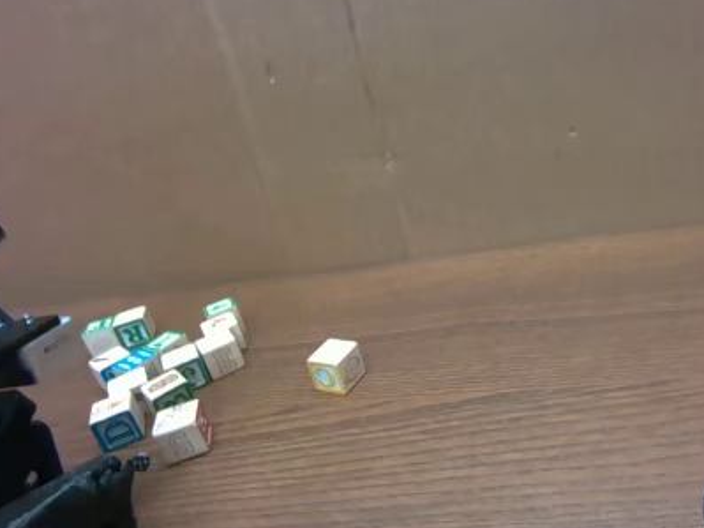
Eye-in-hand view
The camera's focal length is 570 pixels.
**Question:** How far to go forward till I'm level with the pale wooden cube located at (336, 362)?
Options: 419 millimeters | 208 millimeters | 295 millimeters | 595 millimeters
**Answer:** 295 millimeters

**Question:** Say whether the blue-lettered cube located at (115, 412) is less than 900 millimeters from the pincer tips.
Options: Yes | No
**Answer:** Yes

**Question:** For the next grasp on the pale wooden cube located at (336, 362), shift left or shift right?
Options: left | right
**Answer:** left

